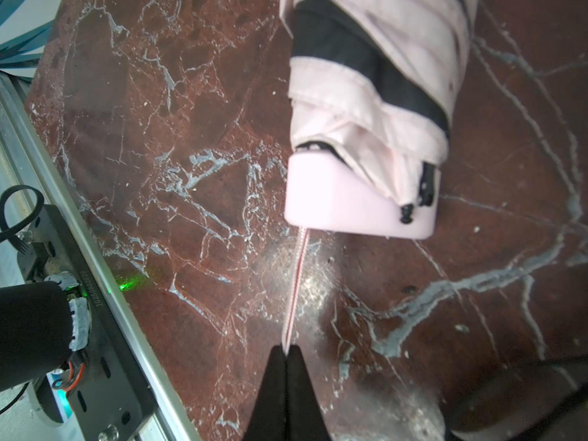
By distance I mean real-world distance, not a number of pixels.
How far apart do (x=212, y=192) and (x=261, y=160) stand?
0.038m

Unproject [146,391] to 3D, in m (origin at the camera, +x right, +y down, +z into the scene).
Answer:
(-0.101, 0.109, 0.165)

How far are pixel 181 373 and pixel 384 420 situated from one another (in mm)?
122

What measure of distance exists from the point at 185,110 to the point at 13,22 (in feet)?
1.033

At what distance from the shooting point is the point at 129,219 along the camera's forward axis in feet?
0.599

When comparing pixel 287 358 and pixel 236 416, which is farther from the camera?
pixel 236 416

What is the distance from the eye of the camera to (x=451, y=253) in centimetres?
10.2

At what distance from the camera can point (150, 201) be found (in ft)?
0.569

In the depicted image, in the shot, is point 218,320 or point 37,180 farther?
point 37,180

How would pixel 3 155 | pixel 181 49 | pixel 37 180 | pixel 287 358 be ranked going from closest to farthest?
pixel 287 358, pixel 181 49, pixel 37 180, pixel 3 155

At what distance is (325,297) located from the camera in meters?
0.122

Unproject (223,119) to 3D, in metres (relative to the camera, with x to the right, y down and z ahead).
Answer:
(-0.043, -0.057, 0.148)

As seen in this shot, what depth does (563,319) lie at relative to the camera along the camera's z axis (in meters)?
0.089

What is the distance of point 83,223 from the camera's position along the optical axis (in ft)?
0.680

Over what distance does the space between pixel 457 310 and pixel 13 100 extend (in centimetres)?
46.1

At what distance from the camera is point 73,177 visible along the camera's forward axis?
0.215 metres

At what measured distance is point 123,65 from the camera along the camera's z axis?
0.621ft
